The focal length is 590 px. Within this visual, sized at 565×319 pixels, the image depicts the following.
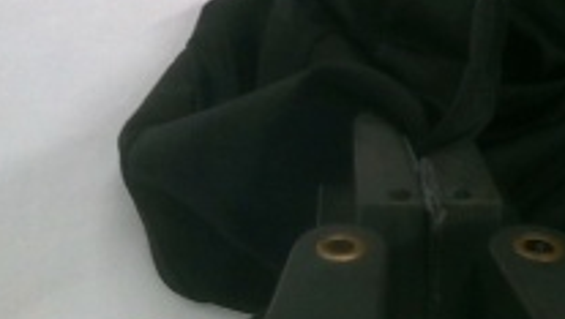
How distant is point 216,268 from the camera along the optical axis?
0.570 feet

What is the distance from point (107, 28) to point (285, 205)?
0.112 meters

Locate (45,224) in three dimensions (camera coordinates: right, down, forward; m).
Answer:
(-0.070, 0.019, 0.186)

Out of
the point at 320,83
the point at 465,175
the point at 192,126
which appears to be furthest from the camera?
the point at 192,126

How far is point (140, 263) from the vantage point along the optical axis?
187 millimetres

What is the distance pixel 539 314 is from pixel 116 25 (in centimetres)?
20.3

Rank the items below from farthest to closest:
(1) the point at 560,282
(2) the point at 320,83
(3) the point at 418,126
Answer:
(2) the point at 320,83 > (3) the point at 418,126 > (1) the point at 560,282

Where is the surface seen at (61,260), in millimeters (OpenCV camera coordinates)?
(-63, 29, 182)

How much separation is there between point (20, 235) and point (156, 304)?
44 millimetres

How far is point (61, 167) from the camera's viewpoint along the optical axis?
0.196m

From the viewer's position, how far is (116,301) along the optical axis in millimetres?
180

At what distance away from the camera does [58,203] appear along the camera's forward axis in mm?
190

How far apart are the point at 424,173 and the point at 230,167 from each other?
0.076 m

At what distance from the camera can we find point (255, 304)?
0.578 feet

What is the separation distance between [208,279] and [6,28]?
0.385 ft

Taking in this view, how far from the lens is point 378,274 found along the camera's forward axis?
69 mm

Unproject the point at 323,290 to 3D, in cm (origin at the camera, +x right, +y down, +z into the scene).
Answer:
(0.5, 1.4, 6.7)

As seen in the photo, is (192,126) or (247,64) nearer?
(192,126)

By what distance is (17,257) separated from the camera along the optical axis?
0.179 metres

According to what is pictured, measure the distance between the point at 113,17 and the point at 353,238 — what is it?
0.600ft

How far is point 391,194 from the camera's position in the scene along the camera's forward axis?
0.087 meters

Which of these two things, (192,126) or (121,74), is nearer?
(192,126)

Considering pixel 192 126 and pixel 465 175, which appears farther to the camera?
pixel 192 126
